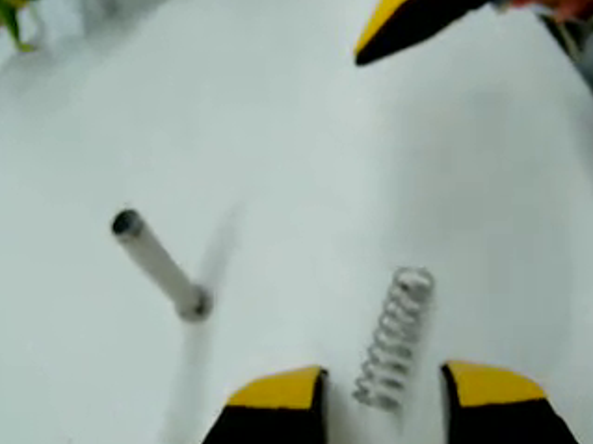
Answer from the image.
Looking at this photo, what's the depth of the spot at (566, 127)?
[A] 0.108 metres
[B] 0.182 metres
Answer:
[B]
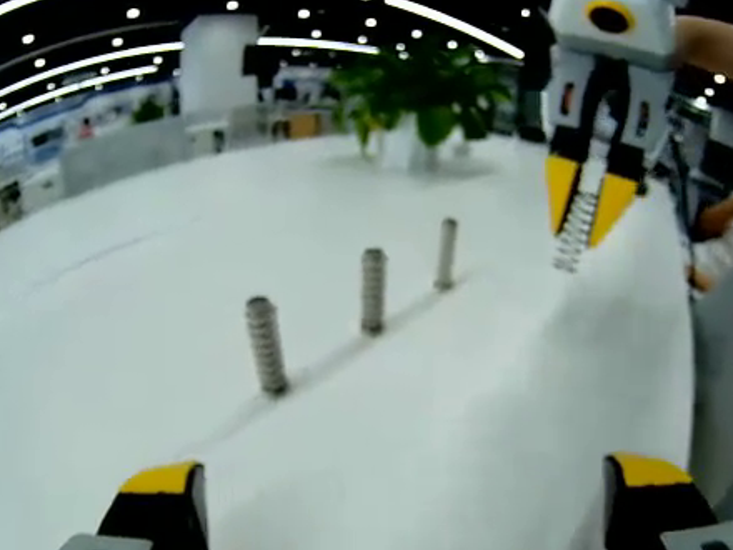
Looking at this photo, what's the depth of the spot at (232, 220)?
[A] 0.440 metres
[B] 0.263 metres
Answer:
[A]
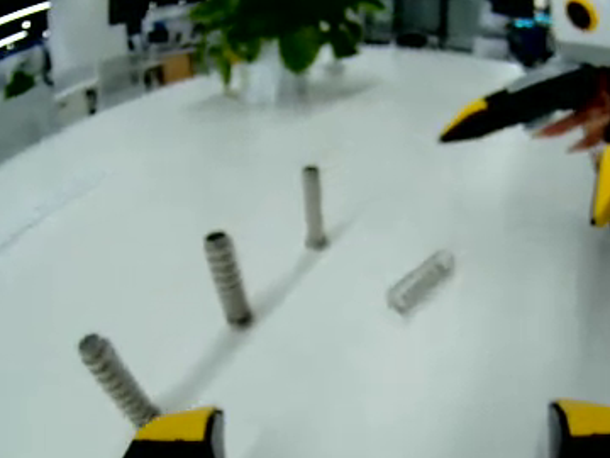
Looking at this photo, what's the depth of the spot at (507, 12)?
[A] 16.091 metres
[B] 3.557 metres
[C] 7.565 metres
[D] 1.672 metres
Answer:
[B]
